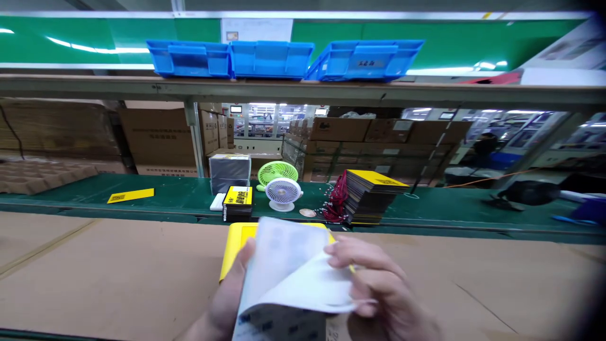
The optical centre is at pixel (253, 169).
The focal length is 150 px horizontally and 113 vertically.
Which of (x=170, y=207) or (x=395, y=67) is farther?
(x=170, y=207)

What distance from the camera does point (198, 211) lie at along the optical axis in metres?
0.674

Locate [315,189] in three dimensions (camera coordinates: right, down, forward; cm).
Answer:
(37.5, 16.3, 90.1)

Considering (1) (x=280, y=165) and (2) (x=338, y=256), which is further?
(1) (x=280, y=165)

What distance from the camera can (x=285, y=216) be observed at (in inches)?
25.26

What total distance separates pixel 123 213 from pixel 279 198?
2.243 ft

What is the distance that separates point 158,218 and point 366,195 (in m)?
0.814

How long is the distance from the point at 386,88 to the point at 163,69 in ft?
2.373

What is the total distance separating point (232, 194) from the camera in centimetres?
62.6

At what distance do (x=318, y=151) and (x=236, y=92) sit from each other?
719mm

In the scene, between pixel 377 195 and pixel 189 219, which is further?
pixel 189 219

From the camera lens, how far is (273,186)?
63.9cm

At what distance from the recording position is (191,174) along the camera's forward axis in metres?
1.163

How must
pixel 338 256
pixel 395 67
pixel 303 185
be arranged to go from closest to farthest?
pixel 338 256 < pixel 395 67 < pixel 303 185

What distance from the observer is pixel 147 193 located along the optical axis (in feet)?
2.698

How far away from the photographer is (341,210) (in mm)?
639

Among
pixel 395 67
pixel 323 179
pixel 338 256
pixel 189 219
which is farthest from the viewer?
pixel 323 179

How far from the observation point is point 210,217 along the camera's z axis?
638 mm

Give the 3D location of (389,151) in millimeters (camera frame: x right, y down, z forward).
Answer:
(938, -162, 1034)

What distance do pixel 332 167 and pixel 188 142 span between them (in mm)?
1056

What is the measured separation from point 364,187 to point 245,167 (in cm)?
48.5

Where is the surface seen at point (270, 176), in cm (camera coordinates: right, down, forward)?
(9.2, 5.2, 83.0)

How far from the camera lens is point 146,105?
96.6 centimetres
